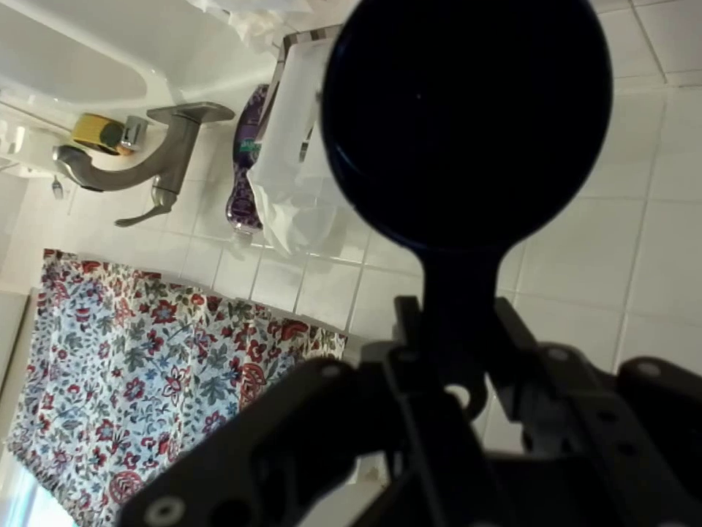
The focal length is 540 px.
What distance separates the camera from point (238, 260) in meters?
0.913

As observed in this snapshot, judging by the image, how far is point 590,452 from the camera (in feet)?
0.287

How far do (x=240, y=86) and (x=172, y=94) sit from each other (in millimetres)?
180

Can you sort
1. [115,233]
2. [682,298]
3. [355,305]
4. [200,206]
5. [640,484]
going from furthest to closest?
[115,233]
[200,206]
[355,305]
[682,298]
[640,484]

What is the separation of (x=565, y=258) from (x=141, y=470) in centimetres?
74.2

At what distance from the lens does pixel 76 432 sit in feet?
3.476

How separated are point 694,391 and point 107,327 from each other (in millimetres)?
1060

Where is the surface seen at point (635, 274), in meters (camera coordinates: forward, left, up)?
(0.515, -0.275, -0.011)

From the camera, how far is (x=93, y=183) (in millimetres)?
812

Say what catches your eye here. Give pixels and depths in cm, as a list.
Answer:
- white tile wall [700, 140]: 49.7 cm
- black scoop [465, 132]: 14.3 cm

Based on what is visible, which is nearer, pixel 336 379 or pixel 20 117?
pixel 336 379

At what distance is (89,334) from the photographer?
1.064 m

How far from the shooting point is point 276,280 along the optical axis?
2.776 ft

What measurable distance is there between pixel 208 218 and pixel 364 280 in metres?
0.390

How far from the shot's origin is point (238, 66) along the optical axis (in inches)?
30.75

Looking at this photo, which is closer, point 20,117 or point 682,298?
point 682,298

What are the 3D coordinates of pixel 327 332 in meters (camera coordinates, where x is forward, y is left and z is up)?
(0.676, 0.029, -0.087)

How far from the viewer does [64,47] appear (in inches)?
40.65
